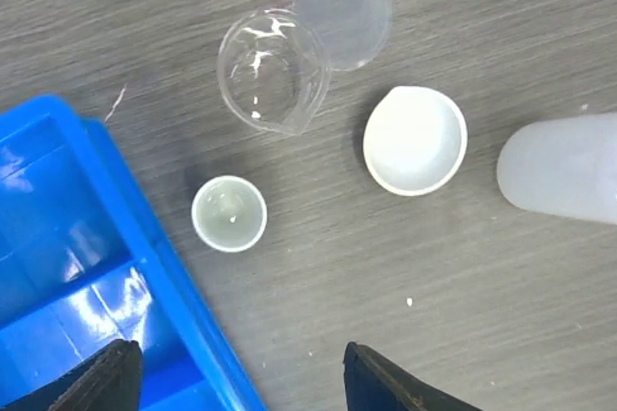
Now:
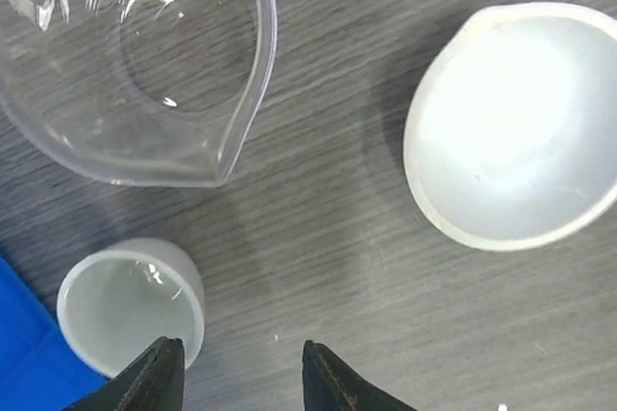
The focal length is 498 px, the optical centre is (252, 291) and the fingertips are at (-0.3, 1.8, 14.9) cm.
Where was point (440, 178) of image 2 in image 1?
[379, 162]
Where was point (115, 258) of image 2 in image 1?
[221, 187]
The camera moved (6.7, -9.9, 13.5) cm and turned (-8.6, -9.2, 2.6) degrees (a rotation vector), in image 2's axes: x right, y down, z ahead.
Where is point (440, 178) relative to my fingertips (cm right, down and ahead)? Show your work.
Match in image 1: (379, 162)
Lens distortion: small
Corrected for the turn = (379, 162) rotated by (8.6, 9.2, -2.6) degrees = (470, 60)
Parallax in y = 60 - 178 = -118 px
Pixels from centre = 60 - 291 = -231 px
Depth = (focal length * move down - pixels from centre * move ahead) / parallax = (498 * (-9.9) - (-231) * 13.5) / (-118) = (-4930.2 - (-3118.5)) / (-118) = -1811.7 / (-118) = 15.4 cm
Right of the camera = (x - centre x) * depth / focal length = (440 - 252) * 15.4 / 498 = 5.8 cm
Down from the camera = (y - centre y) * depth / focal length = (178 - 291) * 15.4 / 498 = -3.5 cm
From the fingertips = (right, down, depth) - fingertips = (5.8, -3.5, 15.4) - (-0.3, 1.8, 14.9) = (6.1, -5.3, 0.5) cm
Is that point where the fingertips would close? no
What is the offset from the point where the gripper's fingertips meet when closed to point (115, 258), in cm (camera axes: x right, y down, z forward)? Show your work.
Match in image 1: (221, 187)
Lens distortion: small
Corrected for the turn = (221, 187) rotated by (8.6, 9.2, -2.6) degrees = (295, 105)
Parallax in x = 295 - 115 = 180 px
Pixels from centre = 295 - 252 = 43 px
Depth = (focal length * move right - pixels from centre * move ahead) / parallax = (498 * 6.7 - 43 * 13.5) / 180 = (3336.6 - 580.5) / 180 = 2756.1 / 180 = 15.3 cm
Right of the camera = (x - centre x) * depth / focal length = (115 - 252) * 15.3 / 498 = -4.2 cm
Down from the camera = (y - centre y) * depth / focal length = (258 - 291) * 15.3 / 498 = -1.0 cm
From the fingertips = (right, down, depth) - fingertips = (-4.2, -1.0, 15.3) - (-0.3, 1.8, 14.9) = (-3.9, -2.8, 0.4) cm
Is that point where the fingertips would close? no
